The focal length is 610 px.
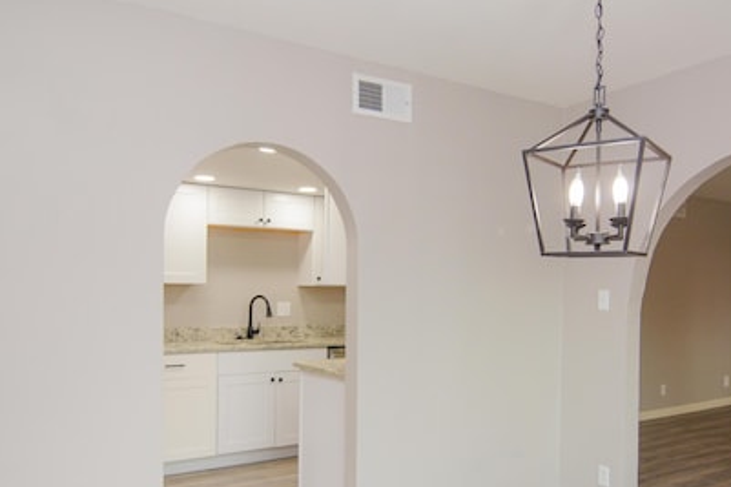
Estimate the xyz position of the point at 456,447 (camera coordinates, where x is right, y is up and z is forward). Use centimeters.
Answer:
(54, -120, 346)

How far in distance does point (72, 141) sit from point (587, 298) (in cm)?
299

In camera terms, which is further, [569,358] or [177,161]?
[569,358]

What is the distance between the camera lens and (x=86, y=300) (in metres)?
2.52

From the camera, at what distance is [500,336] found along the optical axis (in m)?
3.68

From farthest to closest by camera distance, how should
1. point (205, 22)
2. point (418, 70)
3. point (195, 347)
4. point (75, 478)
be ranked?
point (195, 347)
point (418, 70)
point (205, 22)
point (75, 478)

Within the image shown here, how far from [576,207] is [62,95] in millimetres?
2070

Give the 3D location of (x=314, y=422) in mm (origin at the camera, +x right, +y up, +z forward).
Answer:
(-315, -1118, 3708)

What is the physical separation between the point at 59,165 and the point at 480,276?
228 centimetres

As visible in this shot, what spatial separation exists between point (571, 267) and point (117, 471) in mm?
2893

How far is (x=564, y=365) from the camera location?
3.92m

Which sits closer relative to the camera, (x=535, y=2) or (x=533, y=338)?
(x=535, y=2)

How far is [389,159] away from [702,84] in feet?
5.66

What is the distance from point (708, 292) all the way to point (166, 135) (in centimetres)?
696

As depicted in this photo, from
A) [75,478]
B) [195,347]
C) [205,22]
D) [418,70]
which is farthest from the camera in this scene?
[195,347]

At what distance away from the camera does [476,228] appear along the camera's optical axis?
3631 millimetres

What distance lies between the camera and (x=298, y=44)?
3.11m

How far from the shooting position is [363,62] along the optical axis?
330 cm

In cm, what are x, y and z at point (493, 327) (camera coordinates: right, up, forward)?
(78, -52, 366)

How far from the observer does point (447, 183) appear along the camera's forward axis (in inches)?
139

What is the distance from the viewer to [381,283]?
3.24 meters

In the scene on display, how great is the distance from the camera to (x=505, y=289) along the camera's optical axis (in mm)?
3727

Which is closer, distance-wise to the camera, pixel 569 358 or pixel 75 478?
pixel 75 478
